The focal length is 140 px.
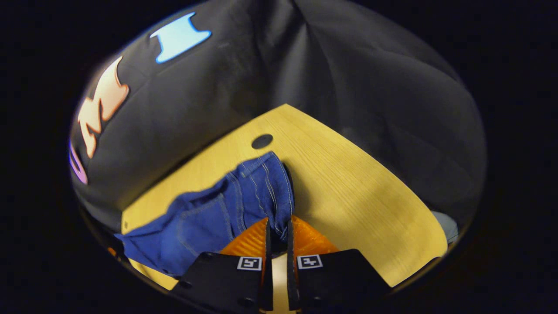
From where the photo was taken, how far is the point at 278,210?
15.9cm

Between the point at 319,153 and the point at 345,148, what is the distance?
5.2 cm

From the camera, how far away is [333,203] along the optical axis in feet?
0.566

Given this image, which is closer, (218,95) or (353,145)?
(353,145)

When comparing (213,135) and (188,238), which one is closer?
(188,238)

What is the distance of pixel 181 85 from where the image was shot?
8.89 inches

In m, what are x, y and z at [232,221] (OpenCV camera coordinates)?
(-0.069, 0.103, 0.182)

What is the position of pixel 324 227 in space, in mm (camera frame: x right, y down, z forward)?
(58, 97, 151)

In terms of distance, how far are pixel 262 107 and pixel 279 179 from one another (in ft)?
1.084

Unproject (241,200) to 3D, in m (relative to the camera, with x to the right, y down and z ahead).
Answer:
(-0.059, 0.070, 0.203)

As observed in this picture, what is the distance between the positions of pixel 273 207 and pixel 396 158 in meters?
0.635

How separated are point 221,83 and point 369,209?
0.443m

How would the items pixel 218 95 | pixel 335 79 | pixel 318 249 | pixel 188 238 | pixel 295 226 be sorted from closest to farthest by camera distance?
1. pixel 318 249
2. pixel 295 226
3. pixel 188 238
4. pixel 218 95
5. pixel 335 79

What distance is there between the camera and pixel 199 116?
322 millimetres

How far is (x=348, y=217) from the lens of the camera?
15.1 centimetres

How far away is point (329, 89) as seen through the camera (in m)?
0.472

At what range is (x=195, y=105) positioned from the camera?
0.296m

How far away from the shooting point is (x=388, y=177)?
0.168m

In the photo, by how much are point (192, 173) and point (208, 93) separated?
0.817 ft

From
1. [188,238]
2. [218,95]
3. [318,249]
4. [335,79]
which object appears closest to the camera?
[318,249]

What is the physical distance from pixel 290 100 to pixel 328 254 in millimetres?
495

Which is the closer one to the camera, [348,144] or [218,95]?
[348,144]

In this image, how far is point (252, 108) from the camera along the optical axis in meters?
0.405
